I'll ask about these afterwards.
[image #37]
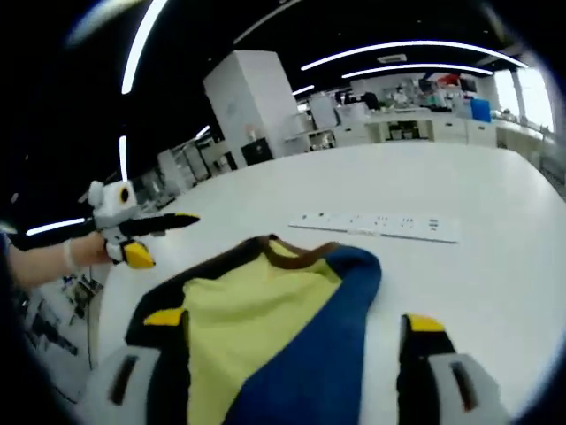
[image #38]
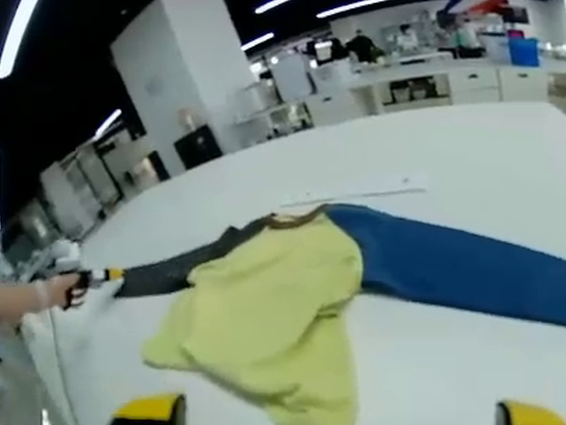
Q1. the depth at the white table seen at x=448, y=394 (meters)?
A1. 0.17 m.

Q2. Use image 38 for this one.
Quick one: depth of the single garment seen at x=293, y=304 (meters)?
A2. 0.34 m.

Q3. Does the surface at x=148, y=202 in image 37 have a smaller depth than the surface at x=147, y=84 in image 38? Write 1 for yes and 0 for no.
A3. 0

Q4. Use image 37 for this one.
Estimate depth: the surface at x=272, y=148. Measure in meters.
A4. 2.52 m.

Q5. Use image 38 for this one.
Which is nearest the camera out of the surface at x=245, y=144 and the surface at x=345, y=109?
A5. The surface at x=345, y=109.

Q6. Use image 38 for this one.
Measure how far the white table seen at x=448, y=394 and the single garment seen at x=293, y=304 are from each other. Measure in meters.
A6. 0.21 m.

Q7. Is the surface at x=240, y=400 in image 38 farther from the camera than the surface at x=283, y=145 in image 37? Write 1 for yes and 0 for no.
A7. 0

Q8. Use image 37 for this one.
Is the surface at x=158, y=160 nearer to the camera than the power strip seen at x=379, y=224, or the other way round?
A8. The power strip seen at x=379, y=224.

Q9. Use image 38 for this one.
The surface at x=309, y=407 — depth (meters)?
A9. 0.21 m.

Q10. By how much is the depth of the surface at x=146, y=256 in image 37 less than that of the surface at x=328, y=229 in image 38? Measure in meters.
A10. 0.29 m.

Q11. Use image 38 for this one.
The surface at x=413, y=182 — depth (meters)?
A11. 0.49 m.

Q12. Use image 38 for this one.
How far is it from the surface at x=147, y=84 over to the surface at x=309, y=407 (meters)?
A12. 3.44 m.

